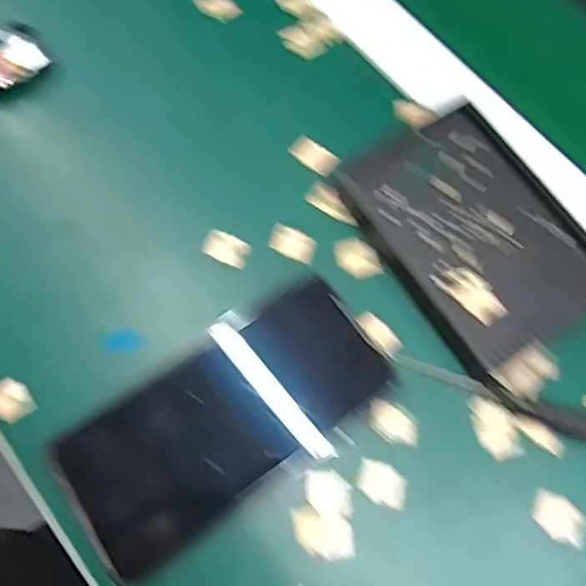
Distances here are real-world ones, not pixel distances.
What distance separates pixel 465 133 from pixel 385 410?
16.1 centimetres

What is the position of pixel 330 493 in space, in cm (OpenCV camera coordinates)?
(1.8, 9.7, 29.4)

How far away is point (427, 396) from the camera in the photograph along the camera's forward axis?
31.3 centimetres

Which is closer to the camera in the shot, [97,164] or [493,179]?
[493,179]

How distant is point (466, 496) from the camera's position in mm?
302

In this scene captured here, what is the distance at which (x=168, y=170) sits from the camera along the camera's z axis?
0.429m

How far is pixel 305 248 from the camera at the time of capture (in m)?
0.336

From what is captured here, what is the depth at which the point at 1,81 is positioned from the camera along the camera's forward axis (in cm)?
34.8

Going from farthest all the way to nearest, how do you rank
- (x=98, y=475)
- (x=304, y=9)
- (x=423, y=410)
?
(x=304, y=9) > (x=423, y=410) > (x=98, y=475)

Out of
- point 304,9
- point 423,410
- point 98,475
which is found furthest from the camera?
point 304,9

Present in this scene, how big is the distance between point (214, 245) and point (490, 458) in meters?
0.179

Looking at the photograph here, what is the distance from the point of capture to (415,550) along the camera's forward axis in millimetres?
294

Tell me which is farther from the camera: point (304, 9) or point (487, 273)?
point (304, 9)

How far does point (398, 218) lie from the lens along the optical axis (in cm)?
32.9

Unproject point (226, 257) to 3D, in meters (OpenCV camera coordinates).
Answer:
(-0.036, -0.020, 0.332)

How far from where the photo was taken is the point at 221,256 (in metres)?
0.332

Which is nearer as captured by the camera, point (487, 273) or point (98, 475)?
point (98, 475)

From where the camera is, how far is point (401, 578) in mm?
292

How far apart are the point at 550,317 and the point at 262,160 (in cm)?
22.9

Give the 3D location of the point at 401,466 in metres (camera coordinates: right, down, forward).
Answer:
(0.053, 0.085, 0.303)

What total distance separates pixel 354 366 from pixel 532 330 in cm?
9.5

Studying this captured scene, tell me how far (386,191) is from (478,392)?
0.379ft

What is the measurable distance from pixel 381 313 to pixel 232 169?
18.2 cm
